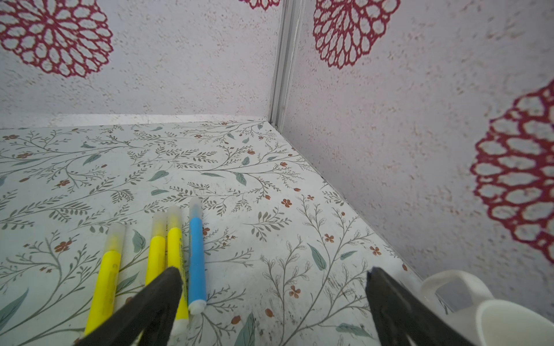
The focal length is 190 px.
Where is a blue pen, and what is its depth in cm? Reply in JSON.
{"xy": [197, 275], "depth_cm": 19.1}
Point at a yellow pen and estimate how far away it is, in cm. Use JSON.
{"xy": [101, 312], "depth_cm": 15.5}
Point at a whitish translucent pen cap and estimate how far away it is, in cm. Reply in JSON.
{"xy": [116, 231], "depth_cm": 21.7}
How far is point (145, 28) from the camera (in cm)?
40.4
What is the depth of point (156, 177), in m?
0.309
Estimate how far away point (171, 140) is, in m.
0.405
